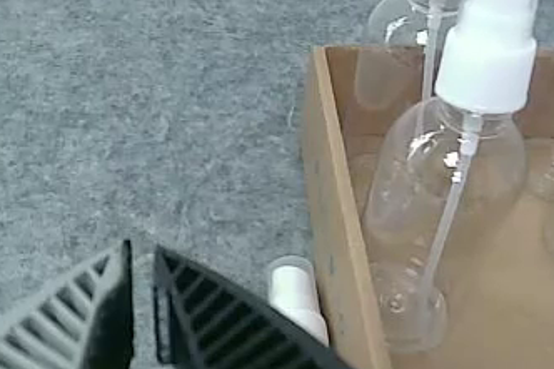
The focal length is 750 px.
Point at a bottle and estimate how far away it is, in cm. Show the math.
Position in the image: (448, 179)
Edge pixels: (403, 115), (525, 174)
Apparent span = sqrt((525 - 403)**2 + (174 - 115)**2) = 136 px
Real span ~ 4.0 cm
Depth = focal length * real span / apparent span = 750 * 4.0 / 136 = 22.1 cm
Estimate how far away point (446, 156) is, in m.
0.226
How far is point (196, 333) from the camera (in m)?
0.106
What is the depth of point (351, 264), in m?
0.254
